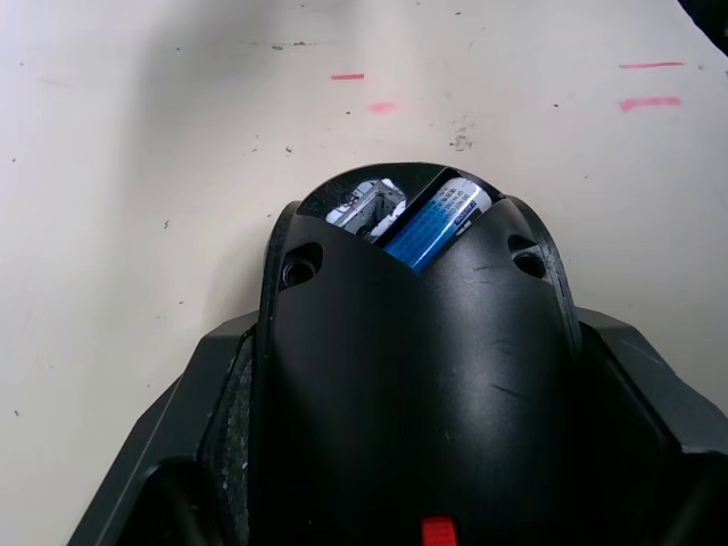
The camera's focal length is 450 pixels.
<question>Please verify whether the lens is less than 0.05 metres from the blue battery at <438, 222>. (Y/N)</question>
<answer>N.</answer>
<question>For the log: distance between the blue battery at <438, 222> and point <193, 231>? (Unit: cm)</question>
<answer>7.4 centimetres.</answer>
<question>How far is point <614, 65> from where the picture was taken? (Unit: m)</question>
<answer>0.163 metres.</answer>
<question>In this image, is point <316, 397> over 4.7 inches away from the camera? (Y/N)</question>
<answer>N.</answer>
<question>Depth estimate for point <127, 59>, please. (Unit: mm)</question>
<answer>171 millimetres.</answer>
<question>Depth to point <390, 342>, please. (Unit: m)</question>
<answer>0.075 metres.</answer>
